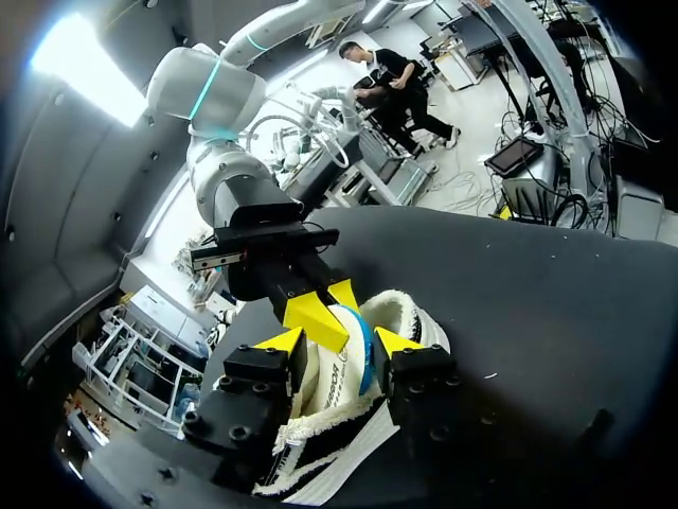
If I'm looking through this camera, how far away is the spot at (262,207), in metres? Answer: roughly 0.170 m
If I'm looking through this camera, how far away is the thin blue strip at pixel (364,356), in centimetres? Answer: roughly 10.5 cm
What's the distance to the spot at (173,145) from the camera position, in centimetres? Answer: roughly 308.6 cm
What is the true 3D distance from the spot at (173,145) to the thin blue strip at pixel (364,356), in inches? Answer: roughly 192.0 in
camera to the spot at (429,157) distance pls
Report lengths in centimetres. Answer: roughly 205.1 cm
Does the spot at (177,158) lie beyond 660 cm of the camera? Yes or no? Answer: no
